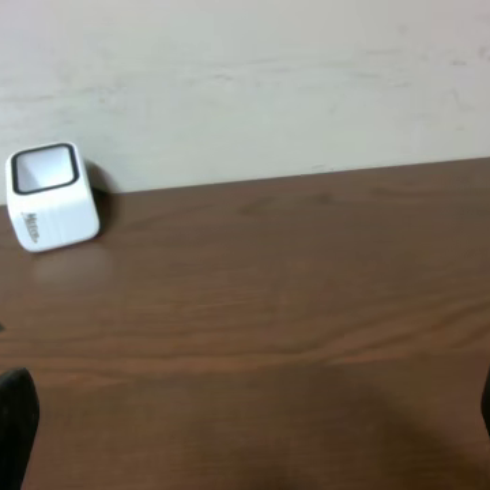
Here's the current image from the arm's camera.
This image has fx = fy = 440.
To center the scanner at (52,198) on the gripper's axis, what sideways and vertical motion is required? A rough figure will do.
22 cm to the left; 8 cm down
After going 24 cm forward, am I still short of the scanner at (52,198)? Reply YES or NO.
YES
